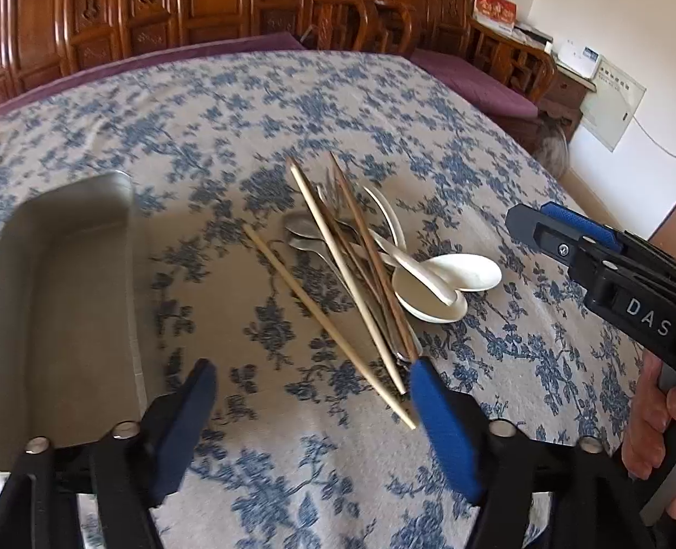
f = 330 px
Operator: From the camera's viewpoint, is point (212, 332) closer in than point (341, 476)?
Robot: no
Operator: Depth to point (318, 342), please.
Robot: 21.3 centimetres
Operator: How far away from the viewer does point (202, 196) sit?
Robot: 27.6 centimetres
